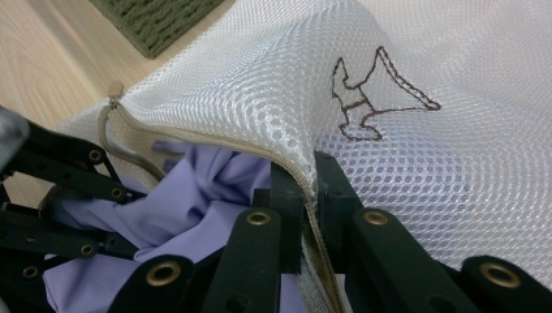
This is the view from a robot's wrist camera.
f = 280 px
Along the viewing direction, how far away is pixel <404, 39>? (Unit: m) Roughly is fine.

Roughly 0.23 m.

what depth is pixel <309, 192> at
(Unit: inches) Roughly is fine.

Roughly 3 in.

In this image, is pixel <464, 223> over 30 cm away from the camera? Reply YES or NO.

NO.

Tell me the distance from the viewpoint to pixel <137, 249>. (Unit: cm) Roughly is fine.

Roughly 16 cm.

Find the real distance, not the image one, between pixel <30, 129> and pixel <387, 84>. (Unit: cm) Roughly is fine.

Roughly 21 cm.

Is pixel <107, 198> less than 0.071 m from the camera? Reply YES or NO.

NO.

